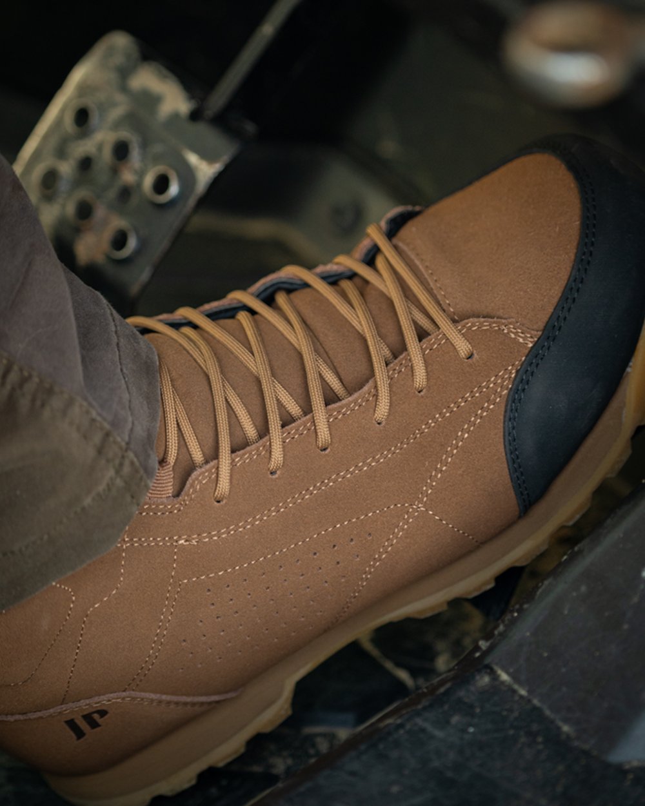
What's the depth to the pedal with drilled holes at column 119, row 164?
~58.1 cm
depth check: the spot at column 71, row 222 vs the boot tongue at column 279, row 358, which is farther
The spot at column 71, row 222
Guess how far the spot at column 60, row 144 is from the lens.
~59.8 cm
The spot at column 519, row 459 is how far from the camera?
~43.8 cm
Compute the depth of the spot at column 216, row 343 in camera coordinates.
~44.0 cm
